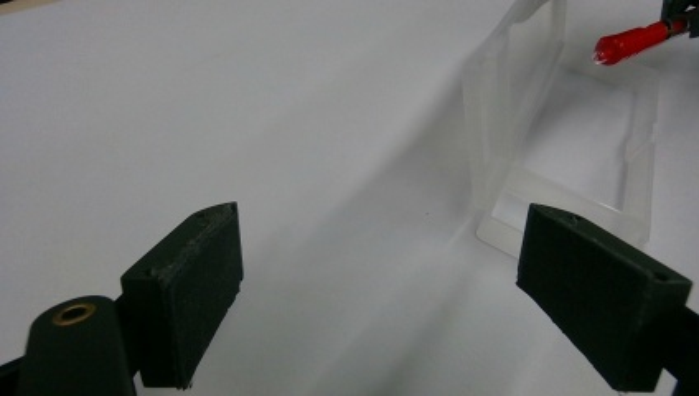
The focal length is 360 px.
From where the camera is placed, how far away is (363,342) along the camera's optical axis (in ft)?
0.500

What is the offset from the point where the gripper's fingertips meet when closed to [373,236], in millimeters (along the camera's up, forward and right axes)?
(-12, 72, 3)

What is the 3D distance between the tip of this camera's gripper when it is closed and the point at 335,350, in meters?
0.068

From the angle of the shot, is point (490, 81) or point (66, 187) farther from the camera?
point (66, 187)

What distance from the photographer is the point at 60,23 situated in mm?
291

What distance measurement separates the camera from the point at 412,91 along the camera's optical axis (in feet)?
0.870

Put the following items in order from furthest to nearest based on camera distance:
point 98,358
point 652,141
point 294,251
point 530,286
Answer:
point 652,141, point 294,251, point 530,286, point 98,358

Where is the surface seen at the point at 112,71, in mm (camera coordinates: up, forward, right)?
(91, 256, -171)

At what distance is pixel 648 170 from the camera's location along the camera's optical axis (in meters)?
0.230

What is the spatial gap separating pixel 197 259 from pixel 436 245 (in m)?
0.137

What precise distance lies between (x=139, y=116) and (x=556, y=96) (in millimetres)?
299

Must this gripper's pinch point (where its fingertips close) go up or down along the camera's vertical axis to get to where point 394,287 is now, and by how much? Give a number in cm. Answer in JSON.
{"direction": "down", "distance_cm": 3.5}

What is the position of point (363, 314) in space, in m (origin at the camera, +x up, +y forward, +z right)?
(-0.052, 0.160, 0.006)

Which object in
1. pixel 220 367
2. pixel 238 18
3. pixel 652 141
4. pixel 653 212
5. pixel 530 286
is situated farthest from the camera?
pixel 238 18

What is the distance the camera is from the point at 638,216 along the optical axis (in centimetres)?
20.4

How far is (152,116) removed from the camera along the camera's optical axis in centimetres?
23.0

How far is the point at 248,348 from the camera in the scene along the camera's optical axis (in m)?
0.148

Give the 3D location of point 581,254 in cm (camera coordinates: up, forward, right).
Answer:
(-1.3, 8.0, 5.2)

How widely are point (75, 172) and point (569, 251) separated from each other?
23.6cm

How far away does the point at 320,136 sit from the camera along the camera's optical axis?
9.01 inches

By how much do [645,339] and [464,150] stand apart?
17.1cm

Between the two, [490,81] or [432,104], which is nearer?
[490,81]

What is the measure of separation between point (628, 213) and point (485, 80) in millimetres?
137

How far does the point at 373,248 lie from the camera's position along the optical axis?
0.181 metres

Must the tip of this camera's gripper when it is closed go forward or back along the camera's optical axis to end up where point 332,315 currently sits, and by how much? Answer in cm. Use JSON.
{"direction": "forward", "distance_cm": 4.5}

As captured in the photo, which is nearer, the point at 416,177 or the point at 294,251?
the point at 294,251

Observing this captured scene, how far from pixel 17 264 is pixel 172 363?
0.155m
